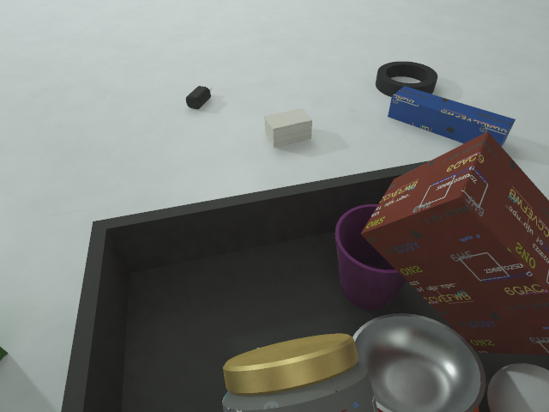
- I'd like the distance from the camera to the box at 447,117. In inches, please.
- approx. 21.6 in
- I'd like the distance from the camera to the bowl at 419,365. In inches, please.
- approx. 11.4 in
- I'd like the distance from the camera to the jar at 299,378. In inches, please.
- approx. 7.3 in
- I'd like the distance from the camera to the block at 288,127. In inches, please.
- approx. 21.5 in
